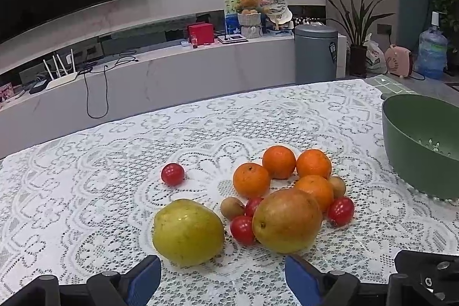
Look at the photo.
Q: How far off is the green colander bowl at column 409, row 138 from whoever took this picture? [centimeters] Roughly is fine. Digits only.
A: 28
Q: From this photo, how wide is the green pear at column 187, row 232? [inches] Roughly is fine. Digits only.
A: 3
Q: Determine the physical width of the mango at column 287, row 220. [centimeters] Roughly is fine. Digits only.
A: 6
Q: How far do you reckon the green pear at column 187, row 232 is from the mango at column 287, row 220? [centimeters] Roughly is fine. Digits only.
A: 9
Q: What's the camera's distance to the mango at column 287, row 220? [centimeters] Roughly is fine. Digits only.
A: 25
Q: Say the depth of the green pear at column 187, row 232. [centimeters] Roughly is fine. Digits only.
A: 26
